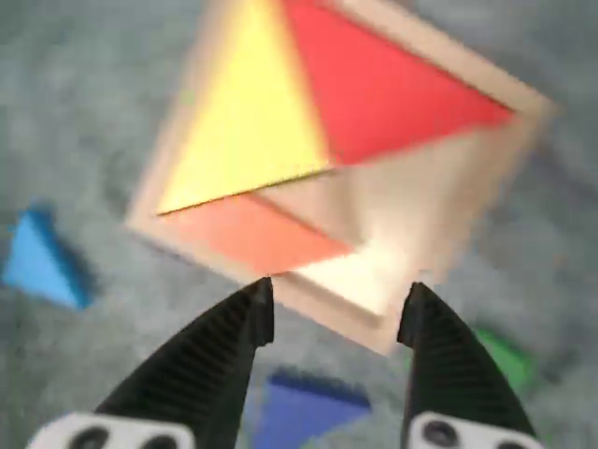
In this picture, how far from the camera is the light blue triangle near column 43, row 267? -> ~18.1 cm
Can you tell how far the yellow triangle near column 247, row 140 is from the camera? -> ~16.2 cm
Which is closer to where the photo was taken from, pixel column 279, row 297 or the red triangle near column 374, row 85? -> The red triangle near column 374, row 85
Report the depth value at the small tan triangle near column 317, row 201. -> ~17.1 cm
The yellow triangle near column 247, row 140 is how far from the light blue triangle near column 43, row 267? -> ~10.4 cm
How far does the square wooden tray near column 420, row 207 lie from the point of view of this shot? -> ~17.4 cm
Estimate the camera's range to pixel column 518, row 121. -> ~16.0 cm
